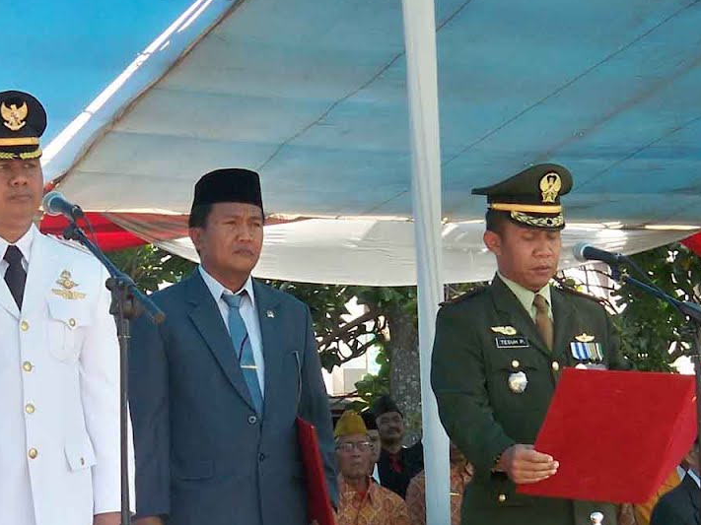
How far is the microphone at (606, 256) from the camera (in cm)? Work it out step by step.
Edge pixels: (578, 251), (628, 262)
Physical size across the view ≈ 12.6 cm
Apparent size = √((628 − 578)² + (262 − 251)²) = 51 px
Focal length ≈ 1720 px
Distance = focal length × physical size ÷ apparent size = 1720 × 12.6 ÷ 51 = 424.9 cm
